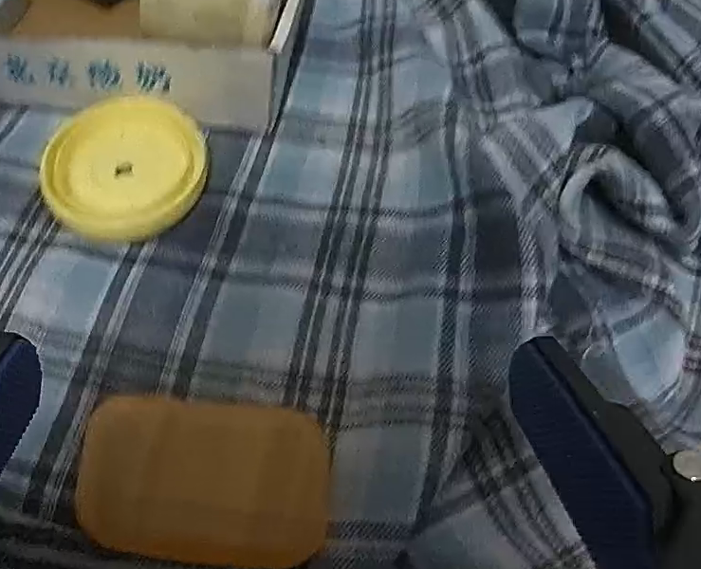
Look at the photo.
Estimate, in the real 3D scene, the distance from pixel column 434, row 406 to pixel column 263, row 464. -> about 0.049 meters
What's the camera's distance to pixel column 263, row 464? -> about 0.136 meters
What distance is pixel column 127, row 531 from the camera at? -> about 0.122 meters
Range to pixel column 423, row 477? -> about 0.146 meters
